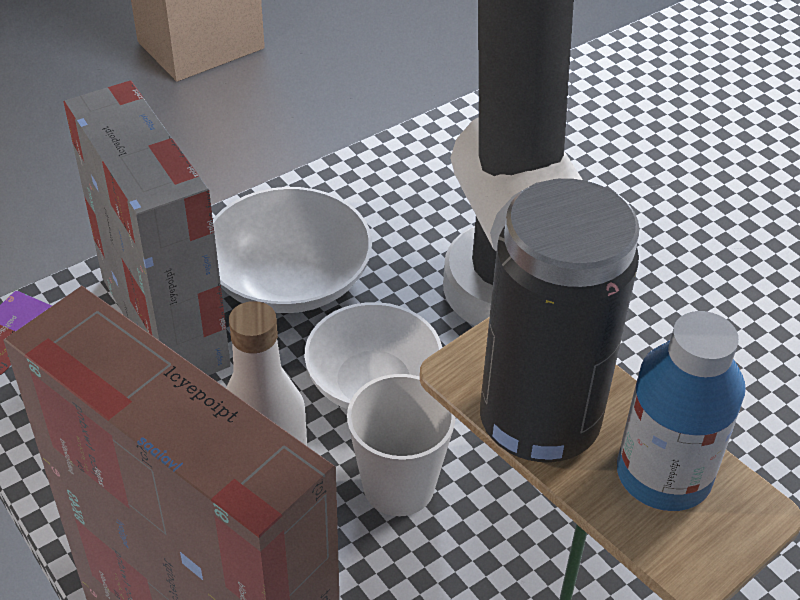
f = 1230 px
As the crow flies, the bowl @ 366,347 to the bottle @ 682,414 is 51.6 centimeters.
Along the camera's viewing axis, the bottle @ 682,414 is 57.6 centimeters out.
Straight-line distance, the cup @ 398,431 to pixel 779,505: 39.0 centimeters.
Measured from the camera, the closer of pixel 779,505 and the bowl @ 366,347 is pixel 779,505.
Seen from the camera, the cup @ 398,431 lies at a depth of 96.9 centimeters.
